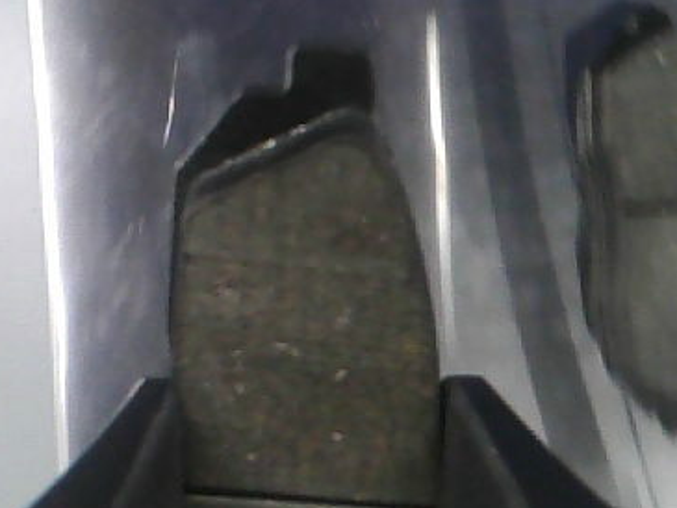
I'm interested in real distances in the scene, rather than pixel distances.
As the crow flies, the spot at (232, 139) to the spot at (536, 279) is 9.2 cm.
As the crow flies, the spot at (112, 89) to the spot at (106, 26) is 1.8 cm.
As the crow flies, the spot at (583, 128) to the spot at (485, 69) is 3.2 cm.
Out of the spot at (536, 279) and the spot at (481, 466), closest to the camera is the spot at (481, 466).
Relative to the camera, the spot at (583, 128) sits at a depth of 25.4 cm.
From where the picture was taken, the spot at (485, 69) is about 25.8 cm away.
